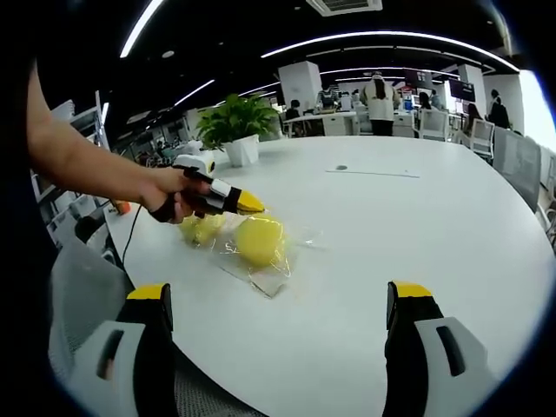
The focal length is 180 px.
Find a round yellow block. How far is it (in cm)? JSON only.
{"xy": [259, 236], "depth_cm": 27.2}
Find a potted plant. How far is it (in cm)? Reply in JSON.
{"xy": [232, 126], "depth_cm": 69.4}
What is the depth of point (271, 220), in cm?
29.9
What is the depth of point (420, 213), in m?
0.283
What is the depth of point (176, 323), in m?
0.190
